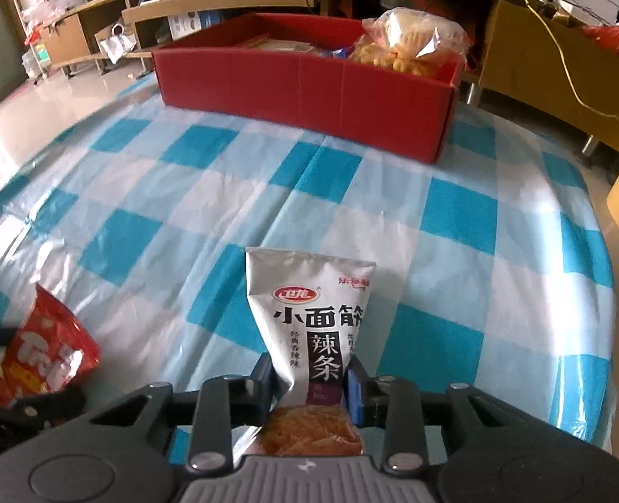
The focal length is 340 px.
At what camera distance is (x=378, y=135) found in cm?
24.6

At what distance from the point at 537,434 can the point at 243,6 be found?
95.9 cm

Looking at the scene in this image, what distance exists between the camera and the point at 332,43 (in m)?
0.360

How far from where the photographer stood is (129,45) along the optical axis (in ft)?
3.092

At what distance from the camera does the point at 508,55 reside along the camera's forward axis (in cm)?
55.7

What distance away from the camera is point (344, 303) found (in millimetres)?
141

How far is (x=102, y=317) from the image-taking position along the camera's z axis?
0.182m

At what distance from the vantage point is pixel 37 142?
0.912 m

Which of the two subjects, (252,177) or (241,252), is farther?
(252,177)

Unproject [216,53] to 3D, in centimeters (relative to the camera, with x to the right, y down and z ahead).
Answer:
(-7.8, -17.1, 24.5)

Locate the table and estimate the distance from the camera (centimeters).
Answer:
(167, 222), 22.1 centimeters

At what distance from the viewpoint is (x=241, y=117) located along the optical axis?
29.1 cm

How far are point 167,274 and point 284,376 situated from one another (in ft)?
0.388

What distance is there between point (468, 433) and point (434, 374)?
4.28 inches

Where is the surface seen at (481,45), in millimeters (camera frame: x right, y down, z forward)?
(437, -542, 661)

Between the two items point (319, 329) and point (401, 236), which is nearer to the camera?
point (319, 329)

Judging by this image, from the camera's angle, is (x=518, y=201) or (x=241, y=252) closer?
(x=241, y=252)

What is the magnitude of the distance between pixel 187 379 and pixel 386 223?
0.503 feet
